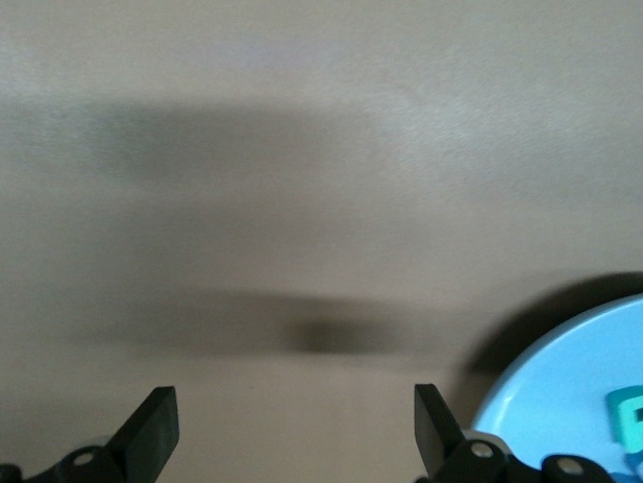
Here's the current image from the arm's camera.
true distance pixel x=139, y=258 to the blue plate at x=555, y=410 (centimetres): 23
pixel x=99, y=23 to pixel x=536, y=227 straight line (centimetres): 22
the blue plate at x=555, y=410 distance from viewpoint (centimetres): 21
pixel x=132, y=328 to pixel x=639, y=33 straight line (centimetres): 27
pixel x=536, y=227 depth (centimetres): 19
